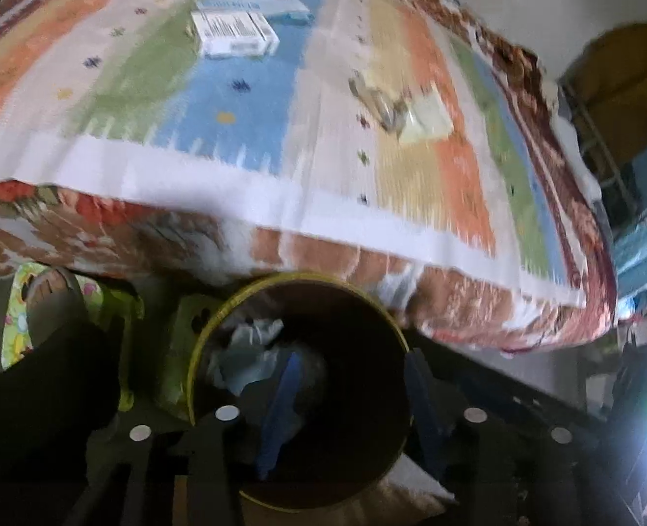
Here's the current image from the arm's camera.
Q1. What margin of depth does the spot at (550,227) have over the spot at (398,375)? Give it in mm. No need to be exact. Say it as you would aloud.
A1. One hundred eighty millimetres

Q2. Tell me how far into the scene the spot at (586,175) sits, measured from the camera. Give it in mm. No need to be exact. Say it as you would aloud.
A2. Seven hundred thirty-seven millimetres

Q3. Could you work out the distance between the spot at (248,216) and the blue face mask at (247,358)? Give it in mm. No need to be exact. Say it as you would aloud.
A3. Two hundred twenty-three millimetres

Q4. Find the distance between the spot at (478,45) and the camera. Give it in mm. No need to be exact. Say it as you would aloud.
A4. Seven hundred ninety millimetres

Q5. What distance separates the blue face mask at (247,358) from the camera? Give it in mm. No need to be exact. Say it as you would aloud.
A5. Three hundred eighty-six millimetres

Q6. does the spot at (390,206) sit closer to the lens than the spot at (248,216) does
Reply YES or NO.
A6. NO

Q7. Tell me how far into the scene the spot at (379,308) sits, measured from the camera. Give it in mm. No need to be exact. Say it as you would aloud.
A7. Three hundred twenty-seven millimetres

